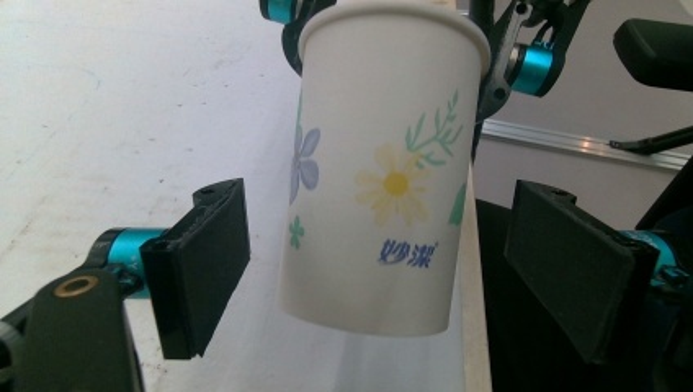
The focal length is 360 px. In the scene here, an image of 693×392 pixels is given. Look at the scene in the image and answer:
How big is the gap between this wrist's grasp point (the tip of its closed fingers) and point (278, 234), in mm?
115

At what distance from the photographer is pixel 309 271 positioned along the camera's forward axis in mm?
98

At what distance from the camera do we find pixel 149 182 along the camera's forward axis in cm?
23.7

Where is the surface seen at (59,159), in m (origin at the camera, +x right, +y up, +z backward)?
(-0.203, 0.025, -0.249)

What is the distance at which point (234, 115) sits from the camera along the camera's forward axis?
284 mm

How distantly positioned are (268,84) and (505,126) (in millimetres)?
1094

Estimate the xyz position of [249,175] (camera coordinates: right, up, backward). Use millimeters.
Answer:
(-66, 13, -243)

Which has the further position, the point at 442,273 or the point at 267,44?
the point at 267,44

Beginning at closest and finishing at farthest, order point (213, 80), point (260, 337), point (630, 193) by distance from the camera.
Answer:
point (260, 337), point (213, 80), point (630, 193)

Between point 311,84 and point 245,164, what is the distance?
0.525 feet

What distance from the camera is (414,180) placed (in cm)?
9.4

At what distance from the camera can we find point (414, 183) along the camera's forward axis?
0.307 ft

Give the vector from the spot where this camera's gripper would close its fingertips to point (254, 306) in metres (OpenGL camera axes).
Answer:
(-0.059, -0.052, -0.073)

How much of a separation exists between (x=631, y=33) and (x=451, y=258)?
0.332m

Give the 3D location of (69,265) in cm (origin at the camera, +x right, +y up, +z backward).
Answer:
(-15.6, -4.0, -19.8)

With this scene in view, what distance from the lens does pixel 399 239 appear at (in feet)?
0.307

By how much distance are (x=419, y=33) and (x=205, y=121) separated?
228 millimetres

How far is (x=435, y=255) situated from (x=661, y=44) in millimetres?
332

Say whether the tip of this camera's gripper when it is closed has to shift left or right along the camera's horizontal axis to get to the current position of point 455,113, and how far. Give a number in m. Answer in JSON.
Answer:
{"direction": "right", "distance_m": 0.019}

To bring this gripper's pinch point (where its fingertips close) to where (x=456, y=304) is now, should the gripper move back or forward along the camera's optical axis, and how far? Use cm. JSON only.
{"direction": "forward", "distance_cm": 7.7}

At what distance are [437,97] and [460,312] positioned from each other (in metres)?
0.133

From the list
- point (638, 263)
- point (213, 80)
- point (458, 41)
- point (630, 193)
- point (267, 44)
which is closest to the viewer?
point (638, 263)

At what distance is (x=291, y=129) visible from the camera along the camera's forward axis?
27.4 centimetres

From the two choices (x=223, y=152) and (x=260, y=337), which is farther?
(x=223, y=152)

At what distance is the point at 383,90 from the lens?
0.303 feet

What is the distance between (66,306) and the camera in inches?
2.22
